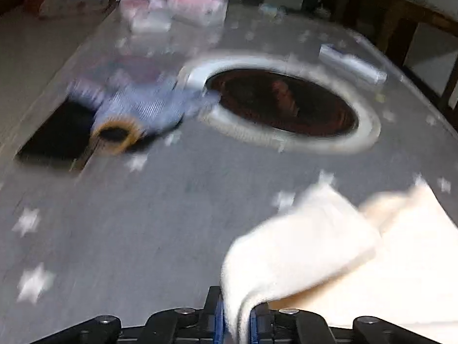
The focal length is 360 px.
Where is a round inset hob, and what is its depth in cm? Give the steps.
Pixel: (267, 97)
Endpoints: (206, 81), (357, 122)
Apparent span = sqrt((357 - 206)^2 + (122 - 81)^2) = 156 px
Physical span ≈ 23.7 cm
Distance = focal length * physical span / apparent span = 360 * 23.7 / 156 = 54.7 cm
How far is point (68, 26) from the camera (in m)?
2.596
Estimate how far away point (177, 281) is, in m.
0.264
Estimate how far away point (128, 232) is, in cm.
28.9
